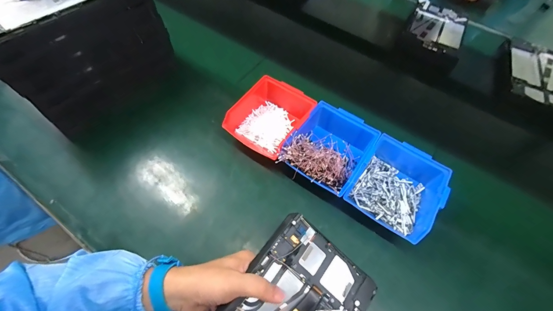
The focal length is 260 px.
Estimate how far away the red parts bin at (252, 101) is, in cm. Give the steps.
Opposite edges: (291, 85), (245, 145)
Physical size ≈ 14.3 cm
Apparent size = √((291 - 245)² + (145 - 85)²) = 76 px
Distance from the camera = focal length × physical size / apparent size = 260 × 14.3 / 76 = 48.9 cm
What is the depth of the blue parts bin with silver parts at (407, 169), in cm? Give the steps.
Opposite edges: (364, 160), (442, 208)
Physical size ≈ 15.2 cm
Apparent size = √((442 - 364)² + (208 - 160)²) = 92 px
Distance from the camera = focal length × physical size / apparent size = 260 × 15.2 / 92 = 43.0 cm
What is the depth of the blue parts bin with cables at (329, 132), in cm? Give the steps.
Opposite edges: (350, 113), (307, 179)
Physical size ≈ 13.9 cm
Apparent size = √((350 - 307)² + (179 - 113)²) = 79 px
Distance from the camera = focal length × physical size / apparent size = 260 × 13.9 / 79 = 45.7 cm
